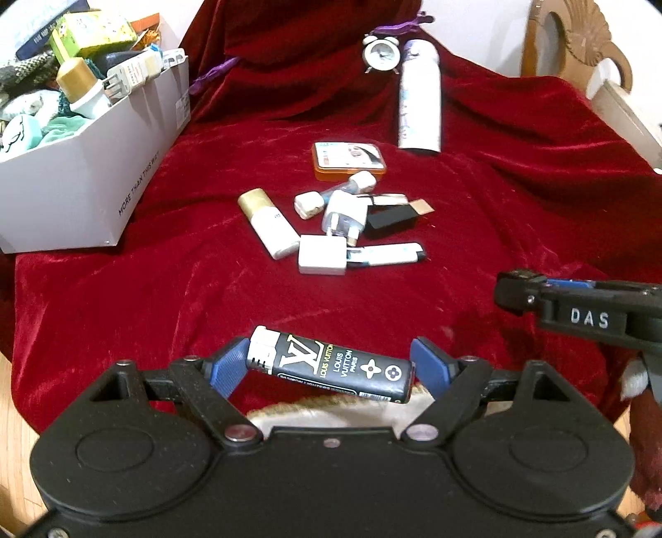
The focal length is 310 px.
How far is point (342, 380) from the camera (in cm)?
12.5
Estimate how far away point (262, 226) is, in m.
0.281
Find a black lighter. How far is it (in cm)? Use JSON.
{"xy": [331, 364], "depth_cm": 12.9}
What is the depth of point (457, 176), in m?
0.392
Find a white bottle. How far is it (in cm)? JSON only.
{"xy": [418, 107], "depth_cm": 39.7}
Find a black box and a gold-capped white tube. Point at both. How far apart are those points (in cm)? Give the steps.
Black box: pixel (391, 217), depth ≈ 30.5 cm
Gold-capped white tube: pixel (269, 223), depth ≈ 28.2 cm
Offset across the image ≈ 11.9 cm
Depth offset = 30.5 − 28.2 = 2.3 cm
Distance = √(offset across the image² + depth offset²) = √(11.9² + 2.3²) = 12.1 cm
